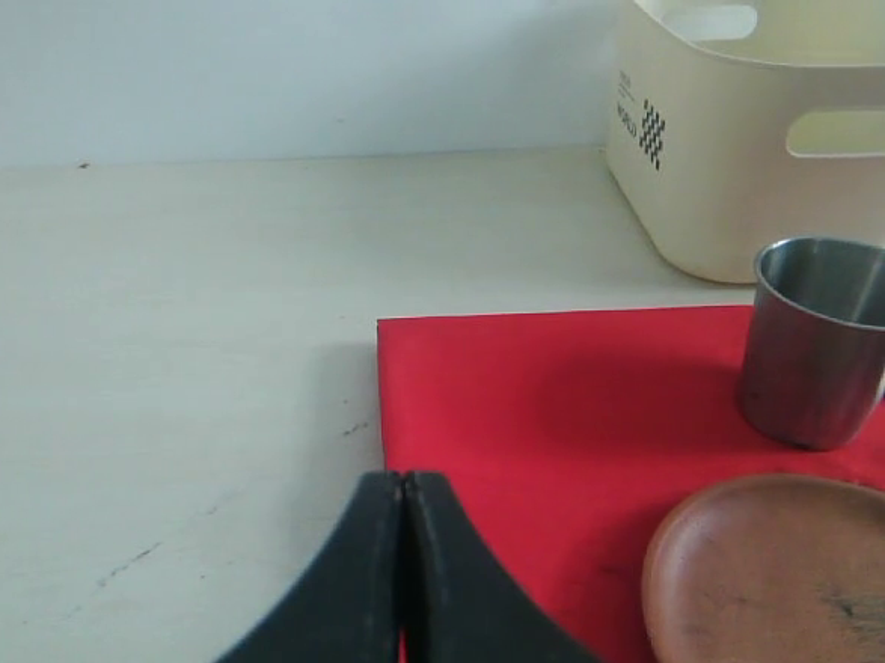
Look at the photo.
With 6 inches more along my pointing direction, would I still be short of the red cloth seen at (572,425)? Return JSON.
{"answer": true}
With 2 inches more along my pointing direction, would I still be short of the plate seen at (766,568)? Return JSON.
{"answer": true}
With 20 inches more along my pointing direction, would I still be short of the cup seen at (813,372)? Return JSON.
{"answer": false}
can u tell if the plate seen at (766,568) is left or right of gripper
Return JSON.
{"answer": "right"}
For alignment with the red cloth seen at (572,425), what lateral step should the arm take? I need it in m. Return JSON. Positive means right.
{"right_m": 0.083}
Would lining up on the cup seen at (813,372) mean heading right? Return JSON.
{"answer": true}
